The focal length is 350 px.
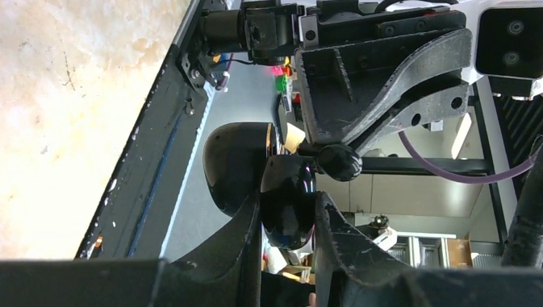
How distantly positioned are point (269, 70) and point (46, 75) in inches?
26.51

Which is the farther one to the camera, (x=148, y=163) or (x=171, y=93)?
(x=171, y=93)

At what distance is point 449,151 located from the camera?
452.9 centimetres

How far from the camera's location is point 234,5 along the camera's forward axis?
2.172ft

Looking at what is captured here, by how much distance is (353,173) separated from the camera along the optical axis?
0.14 metres

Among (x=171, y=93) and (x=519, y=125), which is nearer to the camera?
(x=171, y=93)

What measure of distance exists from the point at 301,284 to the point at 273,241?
3.320ft

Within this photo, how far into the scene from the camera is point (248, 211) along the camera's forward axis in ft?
0.39

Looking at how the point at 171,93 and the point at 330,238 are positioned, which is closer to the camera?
the point at 330,238

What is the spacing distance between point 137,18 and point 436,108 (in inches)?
13.09

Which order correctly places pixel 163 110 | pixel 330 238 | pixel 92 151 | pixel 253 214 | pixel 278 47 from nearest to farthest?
pixel 330 238
pixel 253 214
pixel 92 151
pixel 163 110
pixel 278 47

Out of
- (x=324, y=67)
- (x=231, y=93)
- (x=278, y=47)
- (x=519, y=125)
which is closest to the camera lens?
(x=324, y=67)

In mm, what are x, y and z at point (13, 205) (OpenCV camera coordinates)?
(-184, 38, 257)

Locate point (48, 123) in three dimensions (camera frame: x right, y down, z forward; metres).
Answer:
(-0.176, -0.024, 0.283)

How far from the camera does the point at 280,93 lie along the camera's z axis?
102.5 cm

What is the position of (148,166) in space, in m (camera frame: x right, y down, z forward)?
(-0.142, 0.015, 0.413)

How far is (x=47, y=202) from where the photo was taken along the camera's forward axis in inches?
11.21

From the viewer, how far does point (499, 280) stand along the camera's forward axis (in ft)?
0.10

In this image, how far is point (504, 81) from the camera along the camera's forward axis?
0.696 feet

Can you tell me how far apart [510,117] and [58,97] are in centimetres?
482.6

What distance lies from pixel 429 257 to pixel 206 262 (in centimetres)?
409.3

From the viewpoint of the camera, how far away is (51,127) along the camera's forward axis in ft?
0.94

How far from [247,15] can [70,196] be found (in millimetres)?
317
